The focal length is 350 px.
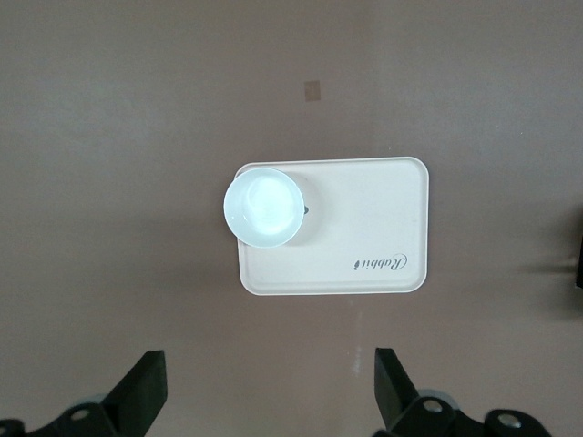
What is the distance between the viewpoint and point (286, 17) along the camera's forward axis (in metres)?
0.525

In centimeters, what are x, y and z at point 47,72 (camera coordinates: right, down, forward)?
(-39.4, -24.0, 55.9)

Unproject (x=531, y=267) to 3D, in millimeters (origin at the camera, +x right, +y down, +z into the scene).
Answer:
(385, 73, 568)

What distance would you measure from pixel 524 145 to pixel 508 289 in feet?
0.765

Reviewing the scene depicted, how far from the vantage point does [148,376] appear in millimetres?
132

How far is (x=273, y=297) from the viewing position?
1.976 feet

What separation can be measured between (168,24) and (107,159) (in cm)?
23.4

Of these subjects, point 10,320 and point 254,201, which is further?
point 10,320

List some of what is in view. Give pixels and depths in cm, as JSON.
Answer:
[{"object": "bowl", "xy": [264, 208], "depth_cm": 55.9}, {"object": "tray", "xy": [365, 228], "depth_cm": 57.2}]

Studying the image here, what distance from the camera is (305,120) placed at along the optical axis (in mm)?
550

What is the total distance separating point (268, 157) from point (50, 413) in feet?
2.092

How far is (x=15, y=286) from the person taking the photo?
0.626m

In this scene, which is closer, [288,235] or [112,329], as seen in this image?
[288,235]

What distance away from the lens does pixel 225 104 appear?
1.811 ft

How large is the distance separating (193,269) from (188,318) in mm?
89

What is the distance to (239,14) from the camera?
52.8cm

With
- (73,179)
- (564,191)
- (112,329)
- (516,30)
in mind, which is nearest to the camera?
(516,30)

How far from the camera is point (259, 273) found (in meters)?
0.595
